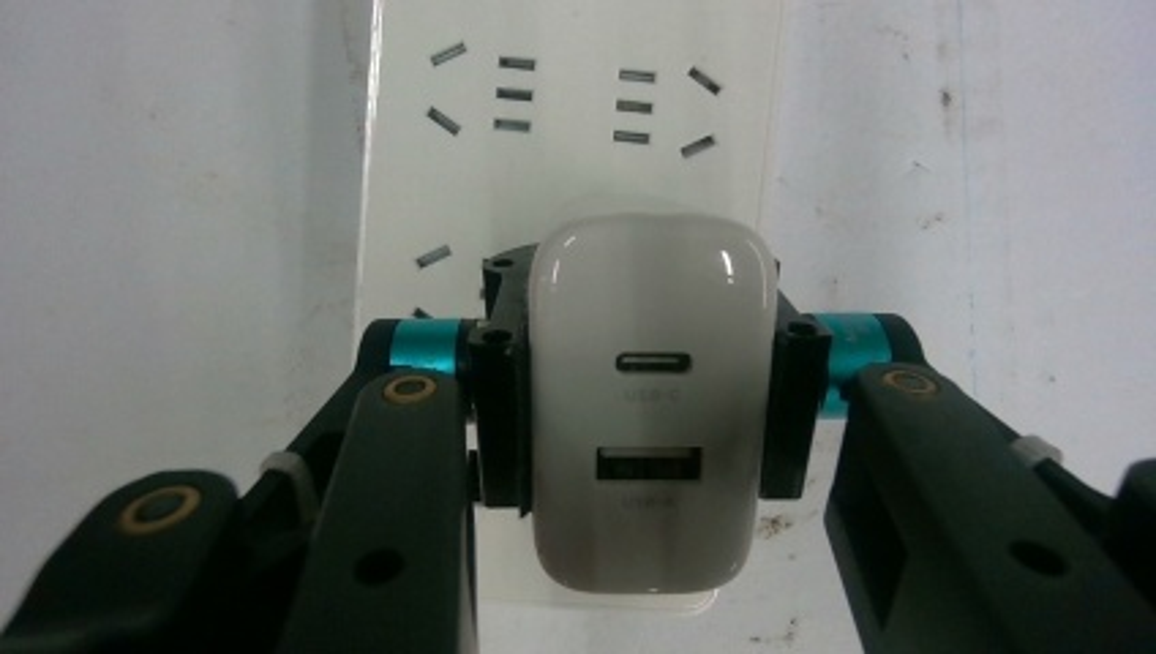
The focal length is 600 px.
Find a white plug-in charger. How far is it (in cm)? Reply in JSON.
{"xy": [652, 284], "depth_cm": 8.2}
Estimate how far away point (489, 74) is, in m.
0.123
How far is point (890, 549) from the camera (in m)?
0.066
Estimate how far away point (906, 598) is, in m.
0.060
